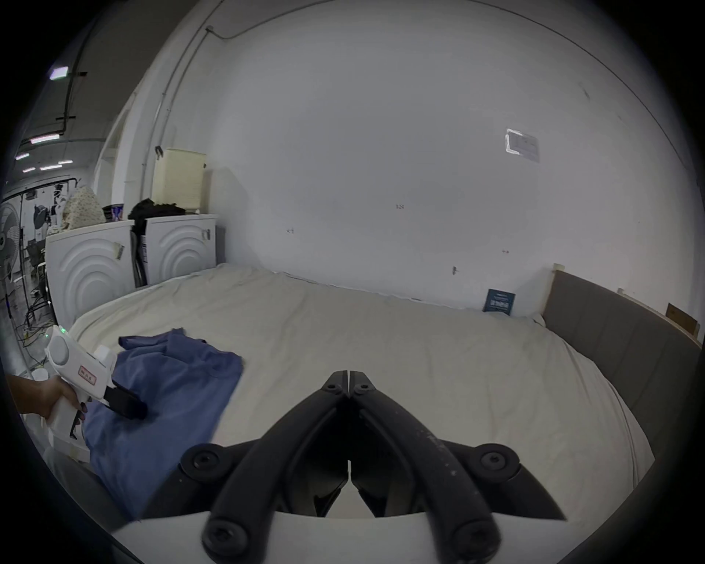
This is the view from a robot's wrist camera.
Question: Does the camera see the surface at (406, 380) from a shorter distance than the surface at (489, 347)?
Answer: Yep.

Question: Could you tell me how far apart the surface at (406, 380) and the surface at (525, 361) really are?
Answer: Estimated: 44.1 cm.

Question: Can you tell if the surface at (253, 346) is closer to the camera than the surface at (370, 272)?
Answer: Yep.

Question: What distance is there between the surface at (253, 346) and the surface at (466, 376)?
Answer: It's about 55.5 cm.

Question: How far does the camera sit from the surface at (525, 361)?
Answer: Around 49.1 cm.

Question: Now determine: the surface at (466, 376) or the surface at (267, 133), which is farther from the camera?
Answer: That's the surface at (267, 133).

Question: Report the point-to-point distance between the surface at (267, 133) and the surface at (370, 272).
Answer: It's about 118.0 cm.

